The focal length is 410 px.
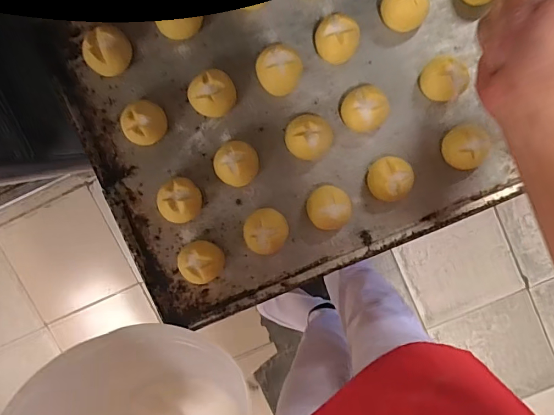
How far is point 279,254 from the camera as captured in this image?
40.5cm

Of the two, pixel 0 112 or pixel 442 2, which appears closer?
pixel 442 2

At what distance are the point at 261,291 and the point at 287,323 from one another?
70.2 cm

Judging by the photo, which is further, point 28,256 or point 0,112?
point 28,256

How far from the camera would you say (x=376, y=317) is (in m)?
0.64

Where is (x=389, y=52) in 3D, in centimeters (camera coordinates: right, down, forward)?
(10.7, -14.6, 39.2)

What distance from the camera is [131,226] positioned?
396mm

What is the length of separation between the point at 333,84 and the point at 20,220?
3.562 ft

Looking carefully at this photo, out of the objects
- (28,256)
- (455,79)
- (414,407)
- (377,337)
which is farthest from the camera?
(28,256)

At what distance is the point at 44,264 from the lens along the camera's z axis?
120.4cm

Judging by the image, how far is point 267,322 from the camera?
1.13m

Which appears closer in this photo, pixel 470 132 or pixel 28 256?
pixel 470 132

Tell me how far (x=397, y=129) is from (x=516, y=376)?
105.9cm

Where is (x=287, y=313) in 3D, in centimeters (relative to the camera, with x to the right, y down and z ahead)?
(2.8, 27.5, 107.1)

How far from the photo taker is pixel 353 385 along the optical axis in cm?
54.5

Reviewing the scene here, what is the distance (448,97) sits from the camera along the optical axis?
0.38 m

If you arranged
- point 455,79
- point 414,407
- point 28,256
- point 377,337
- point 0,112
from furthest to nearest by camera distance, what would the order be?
point 28,256, point 0,112, point 377,337, point 414,407, point 455,79

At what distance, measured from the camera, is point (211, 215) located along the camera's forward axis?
405mm

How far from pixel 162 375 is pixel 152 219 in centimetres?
14.5

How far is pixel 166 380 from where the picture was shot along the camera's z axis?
32.5cm

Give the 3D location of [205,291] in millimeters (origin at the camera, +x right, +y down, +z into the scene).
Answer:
(-70, 82, 404)

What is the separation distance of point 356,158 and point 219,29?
0.587 feet

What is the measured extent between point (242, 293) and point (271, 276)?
0.03 metres
